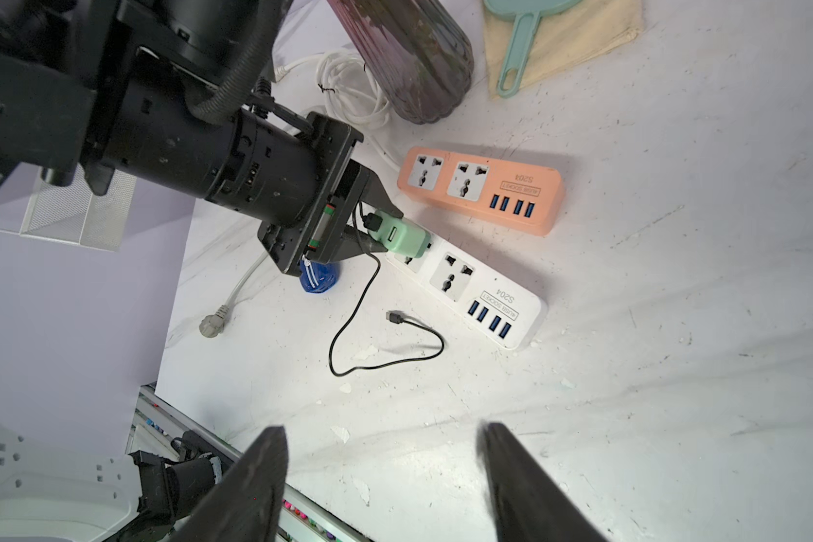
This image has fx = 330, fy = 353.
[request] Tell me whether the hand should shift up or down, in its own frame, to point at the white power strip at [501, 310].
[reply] down
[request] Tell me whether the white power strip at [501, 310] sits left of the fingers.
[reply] Nope
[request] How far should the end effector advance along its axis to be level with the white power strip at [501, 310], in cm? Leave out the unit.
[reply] 17.2
